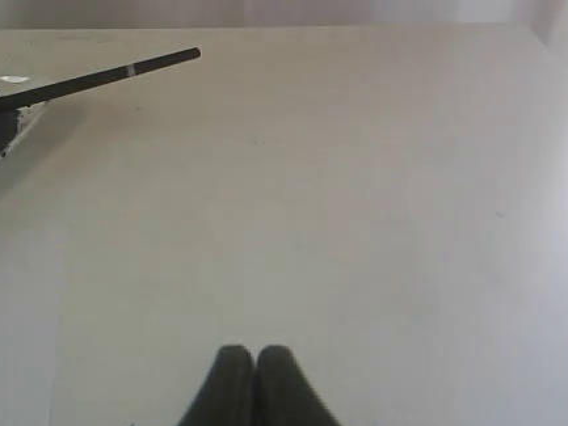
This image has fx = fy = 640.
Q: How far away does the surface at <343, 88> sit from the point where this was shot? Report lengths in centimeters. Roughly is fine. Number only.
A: 61
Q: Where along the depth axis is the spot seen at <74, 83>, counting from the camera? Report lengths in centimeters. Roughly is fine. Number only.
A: 51
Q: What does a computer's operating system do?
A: It manages the computer's hardware and lets other programs run on it.
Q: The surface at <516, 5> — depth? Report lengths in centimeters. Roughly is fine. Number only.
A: 78
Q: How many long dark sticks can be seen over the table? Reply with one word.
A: One
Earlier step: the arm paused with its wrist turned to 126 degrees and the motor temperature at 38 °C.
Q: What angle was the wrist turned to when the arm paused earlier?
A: The wrist was turned to 126 degrees.
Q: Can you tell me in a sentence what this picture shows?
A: A mostly bare, pale tabletop is seen from above, with a dark stick-like object with a light band reaching in from the left and dark gripper tips at the bottom.
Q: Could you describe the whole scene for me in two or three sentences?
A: The view looks across a wide, pale surface that is almost empty. At the upper left, a dark, slender rod with a lighter band lies over something partly cut off by the edge of the photo. Two dark gripper tips sit side by side at the bottom centre.
